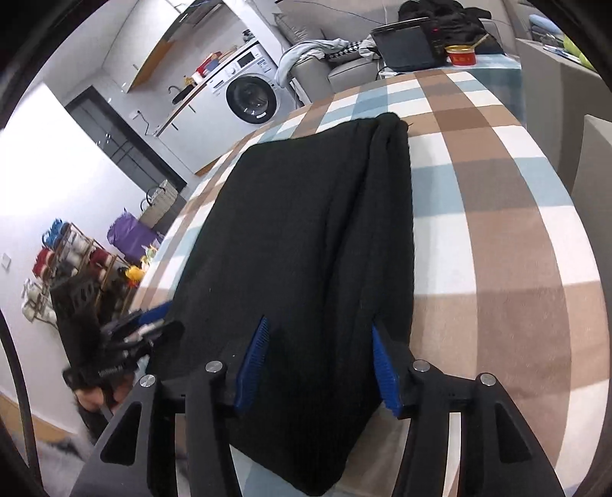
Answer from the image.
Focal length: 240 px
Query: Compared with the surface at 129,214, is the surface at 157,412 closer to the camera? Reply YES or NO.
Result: YES
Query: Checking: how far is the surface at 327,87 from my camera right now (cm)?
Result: roughly 138.4 cm
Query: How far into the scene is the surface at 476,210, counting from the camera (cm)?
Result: roughly 15.2 cm
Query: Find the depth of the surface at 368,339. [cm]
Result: roughly 11.8 cm
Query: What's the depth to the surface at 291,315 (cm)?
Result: roughly 14.7 cm
